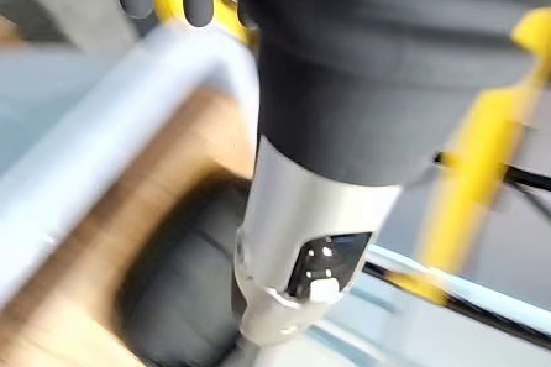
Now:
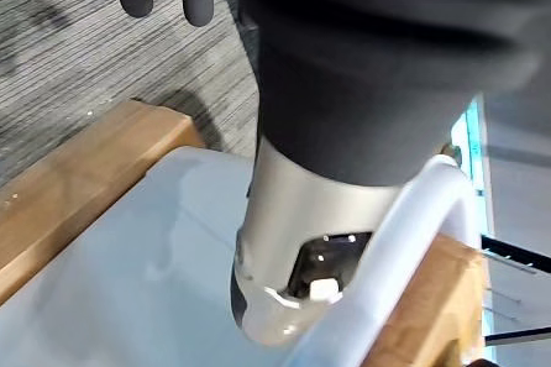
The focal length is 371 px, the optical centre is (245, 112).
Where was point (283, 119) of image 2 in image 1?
on the gripper
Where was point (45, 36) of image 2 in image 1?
out of view
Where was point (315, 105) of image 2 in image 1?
on the gripper
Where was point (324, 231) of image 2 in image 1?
on the gripper
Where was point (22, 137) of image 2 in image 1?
out of view
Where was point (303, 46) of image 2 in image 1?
on the gripper
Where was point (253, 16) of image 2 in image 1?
on the gripper
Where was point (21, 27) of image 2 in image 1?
out of view
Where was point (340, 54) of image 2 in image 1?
on the gripper
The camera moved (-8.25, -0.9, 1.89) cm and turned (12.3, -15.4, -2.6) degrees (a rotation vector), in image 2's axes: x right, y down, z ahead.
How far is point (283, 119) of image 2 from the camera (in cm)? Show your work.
In image 1: it moves with the camera, so can't triangulate
Depth ≈ 7.2 cm
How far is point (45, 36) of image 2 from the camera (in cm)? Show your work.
In image 1: out of view, so can't triangulate
Depth ≈ 50.2 cm
